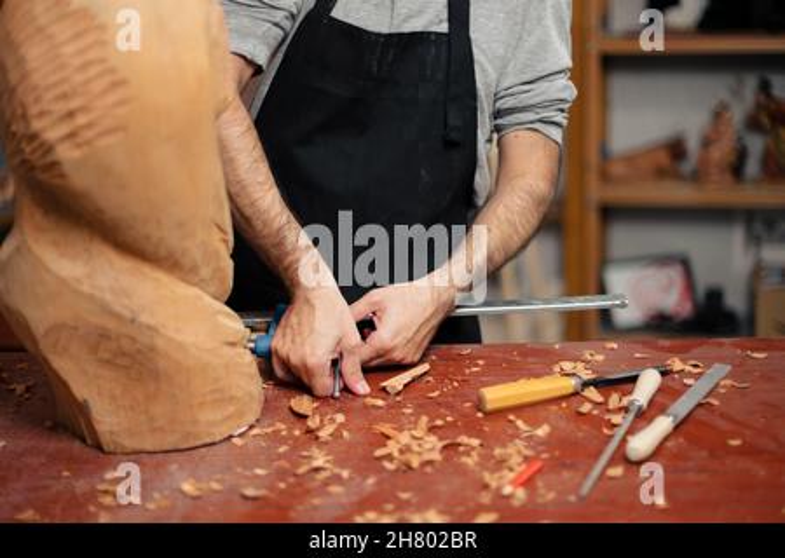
> Of the two, the wood chip near (405, 379) and the wooden figurine on shelf near (721, 150), which is closest to the camera?
Pretty sure it's the wood chip.
> which one is more distant pixel (121, 356) or pixel (627, 42)
Looks like pixel (627, 42).
> What distance separates pixel (60, 28) from the wood chip near (405, 379)?
0.57 meters
